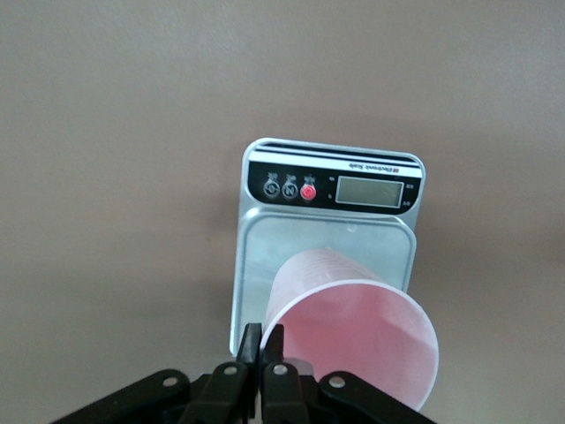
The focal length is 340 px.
(1) Guess how far the pink cup located at (354, 332) is from the lens. A rough figure will do.
Solution: 206 mm
(2) What is the true 3D distance from the pink cup located at (354, 332) to pixel (146, 242)? A rough figure will do.
Solution: 186 mm
(3) How far from the camera would you say the small kitchen scale located at (265, 256) is? A rough figure will do.
Solution: 271 mm
